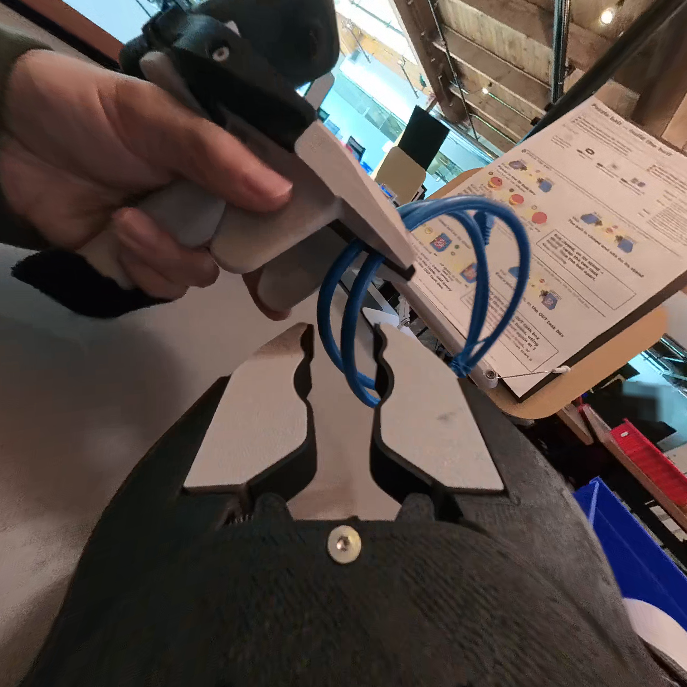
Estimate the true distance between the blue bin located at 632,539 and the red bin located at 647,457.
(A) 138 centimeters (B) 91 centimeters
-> (A)
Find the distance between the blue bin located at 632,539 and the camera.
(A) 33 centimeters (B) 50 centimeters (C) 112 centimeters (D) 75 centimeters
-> (A)
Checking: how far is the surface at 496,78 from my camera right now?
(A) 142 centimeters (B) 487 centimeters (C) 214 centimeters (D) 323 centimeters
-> (B)
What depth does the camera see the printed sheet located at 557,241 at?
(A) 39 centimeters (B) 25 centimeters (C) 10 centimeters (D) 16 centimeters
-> (A)
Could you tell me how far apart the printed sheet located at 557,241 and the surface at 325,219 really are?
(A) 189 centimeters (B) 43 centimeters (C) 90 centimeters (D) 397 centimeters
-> (B)
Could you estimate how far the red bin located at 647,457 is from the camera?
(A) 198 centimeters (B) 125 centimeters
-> (B)
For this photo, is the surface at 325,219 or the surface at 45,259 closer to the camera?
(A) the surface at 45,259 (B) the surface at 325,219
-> (B)
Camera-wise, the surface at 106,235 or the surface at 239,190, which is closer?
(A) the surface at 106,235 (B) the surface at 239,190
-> (B)
